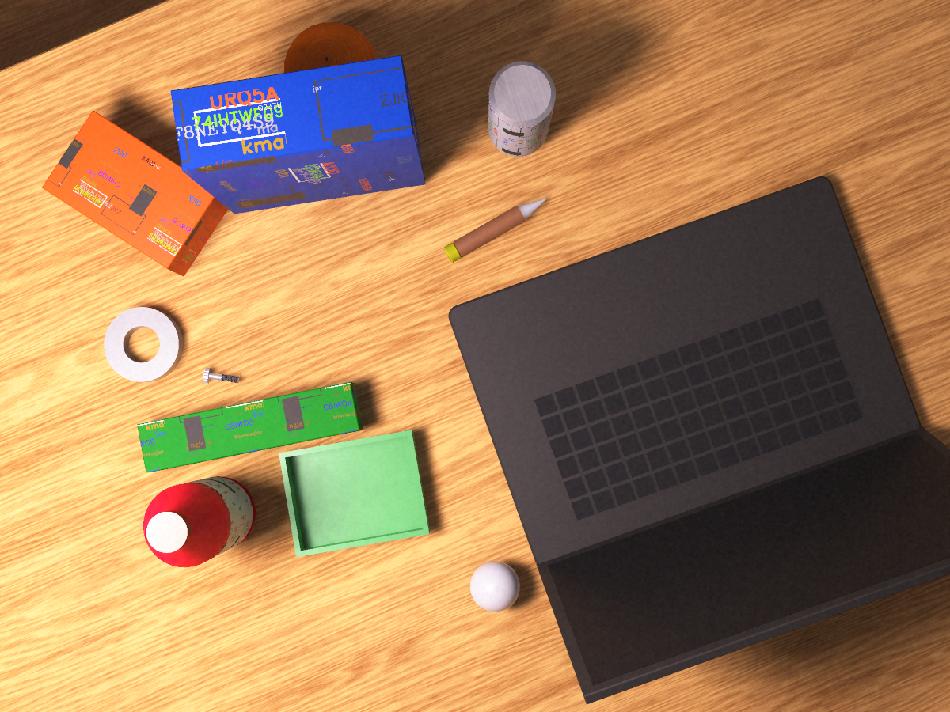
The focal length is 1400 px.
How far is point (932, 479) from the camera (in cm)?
112.7
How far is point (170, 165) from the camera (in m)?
1.173
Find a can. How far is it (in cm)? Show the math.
Position in the image: (520, 107)
Edges: (488, 108), (552, 108)
Apparent size = 552 − 488 = 64 px
Real size ≈ 5.1 cm
Distance from the camera = focal length × real size ÷ apparent size = 1400 × 5.1 ÷ 64 = 111.6 cm
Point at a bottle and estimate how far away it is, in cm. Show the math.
Position in the image: (198, 520)
Edges: (181, 484), (216, 554)
Apparent size = √((216 − 181)² + (554 − 484)²) = 78 px
Real size ≈ 6.0 cm
Distance from the camera = focal length × real size ÷ apparent size = 1400 × 6.0 ÷ 78 = 107.7 cm
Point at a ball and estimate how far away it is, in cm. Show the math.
Position in the image: (495, 586)
Edges: (495, 561), (495, 611)
Apparent size = 611 − 561 = 50 px
Real size ≈ 4.2 cm
Distance from the camera = focal length × real size ÷ apparent size = 1400 × 4.2 ÷ 50 = 117.6 cm
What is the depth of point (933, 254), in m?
1.234
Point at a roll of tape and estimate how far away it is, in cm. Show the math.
Position in the image: (123, 334)
Edges: (104, 344), (183, 344)
Apparent size = 183 − 104 = 79 px
Real size ≈ 6.8 cm
Distance from the camera = focal length × real size ÷ apparent size = 1400 × 6.8 ÷ 79 = 120.5 cm
